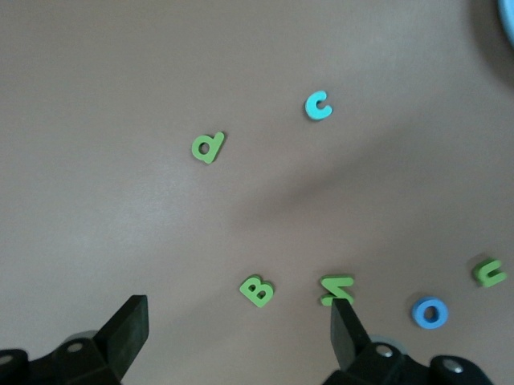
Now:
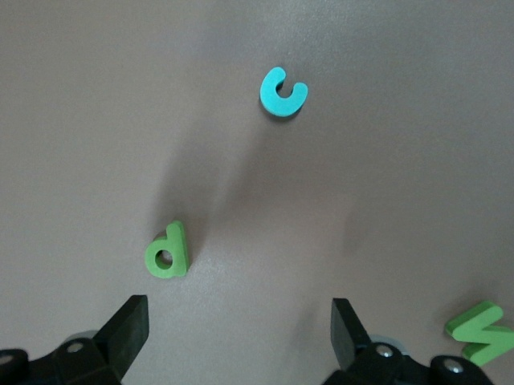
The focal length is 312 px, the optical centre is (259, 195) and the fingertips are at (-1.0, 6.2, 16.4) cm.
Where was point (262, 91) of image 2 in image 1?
[307, 104]
